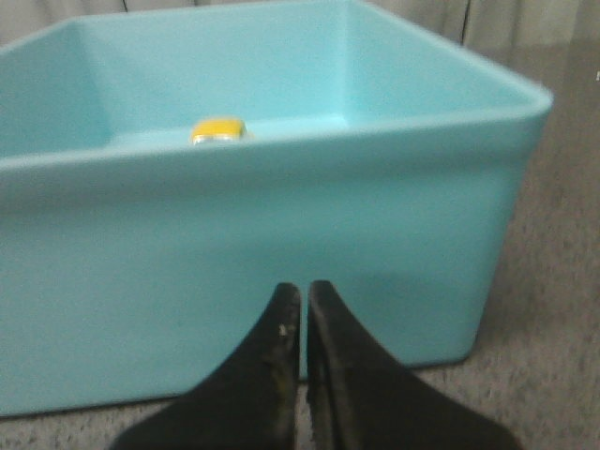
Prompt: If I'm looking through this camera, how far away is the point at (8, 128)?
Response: It's roughly 10.6 in from the lens.

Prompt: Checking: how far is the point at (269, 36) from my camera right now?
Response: Somewhere near 15.9 in.

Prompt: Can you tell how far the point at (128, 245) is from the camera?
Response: Depth: 5.5 in.

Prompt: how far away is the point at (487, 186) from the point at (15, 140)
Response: approx 10.3 in

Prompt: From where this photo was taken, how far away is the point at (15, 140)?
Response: 10.8 in.

